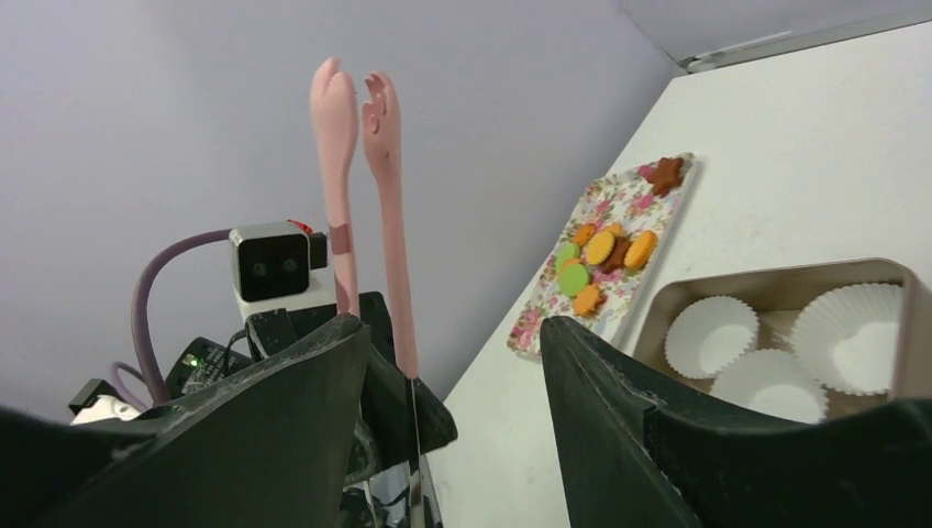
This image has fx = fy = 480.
Query: After spinning the image a half circle, would the tan tray at <778, 290> lie right or left of centre?
Result: Left
Query: To centre the white paper cup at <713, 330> in view, should the wrist camera pan right or left?
Result: Right
